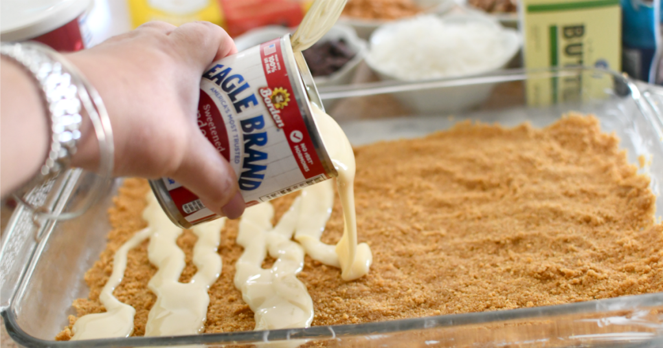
(1) depth from camera for the white bowl at <449, 94>
Roughly is fine.
Solution: 57 cm.
(2) Check whether the distance from the camera to pixel <162, 237> is below 80 cm. Return a boolean.
Solution: True
(3) How far are the white bowl at <449, 94> and the metal can rim at <306, 101> from each other? Roughly is fine.
Solution: 24 cm.
(4) how far the bowl of coconut at <442, 56> from the can of condensed milk at <256, 129>
Roughly is fine.
Solution: 30 cm.
(5) distance camera the metal can rim at <306, 101>
Roughly is fine.
Solution: 36 cm.
